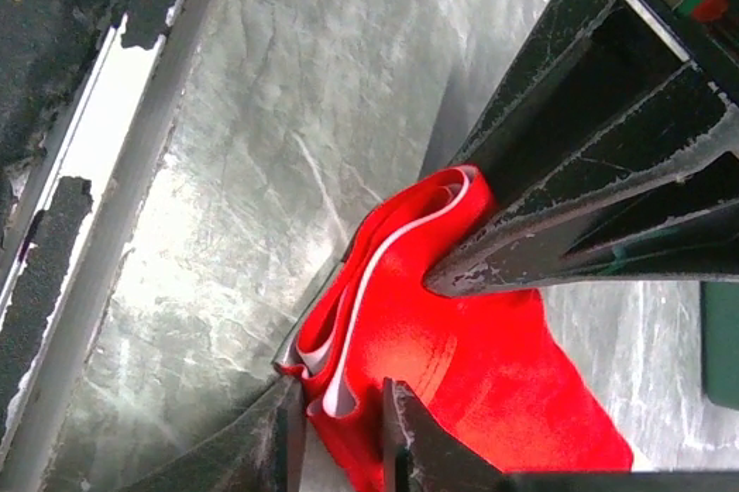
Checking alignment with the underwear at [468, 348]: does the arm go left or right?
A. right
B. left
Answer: A
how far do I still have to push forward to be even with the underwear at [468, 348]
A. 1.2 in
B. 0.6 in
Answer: A
